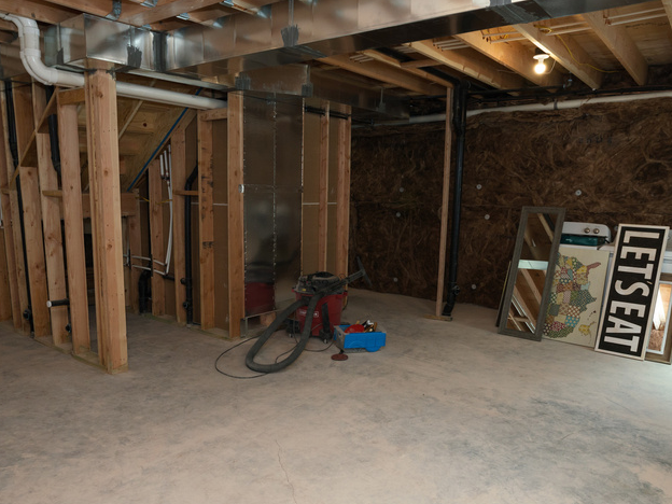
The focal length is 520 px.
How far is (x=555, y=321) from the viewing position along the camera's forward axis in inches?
193

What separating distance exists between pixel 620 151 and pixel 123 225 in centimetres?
517

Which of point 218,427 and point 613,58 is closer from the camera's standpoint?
point 218,427

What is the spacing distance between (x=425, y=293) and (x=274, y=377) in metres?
3.45

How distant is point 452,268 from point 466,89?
6.14 ft

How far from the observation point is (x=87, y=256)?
612cm

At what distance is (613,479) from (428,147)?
4.84m

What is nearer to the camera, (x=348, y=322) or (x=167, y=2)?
(x=167, y=2)

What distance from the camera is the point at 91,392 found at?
3.42m

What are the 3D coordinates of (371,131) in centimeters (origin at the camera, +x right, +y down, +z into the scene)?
(46, -159, 709)

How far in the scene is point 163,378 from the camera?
12.1ft

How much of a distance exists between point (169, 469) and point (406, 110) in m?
5.01

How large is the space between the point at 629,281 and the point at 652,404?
54.6 inches

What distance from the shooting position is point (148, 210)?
5316mm

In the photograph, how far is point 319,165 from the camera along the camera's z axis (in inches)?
213

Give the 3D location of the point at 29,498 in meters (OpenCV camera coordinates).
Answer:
(-1.38, 1.11, 2.22)

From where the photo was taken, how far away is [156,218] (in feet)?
16.9

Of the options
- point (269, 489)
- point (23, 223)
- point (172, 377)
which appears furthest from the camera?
point (23, 223)

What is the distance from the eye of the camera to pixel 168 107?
4.64 meters

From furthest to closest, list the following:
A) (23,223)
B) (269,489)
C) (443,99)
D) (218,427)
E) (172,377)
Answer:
(443,99)
(23,223)
(172,377)
(218,427)
(269,489)

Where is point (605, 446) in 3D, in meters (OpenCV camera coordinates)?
(1.51, 1.09, 2.83)

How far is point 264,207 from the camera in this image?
4767 millimetres

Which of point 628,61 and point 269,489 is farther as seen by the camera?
point 628,61
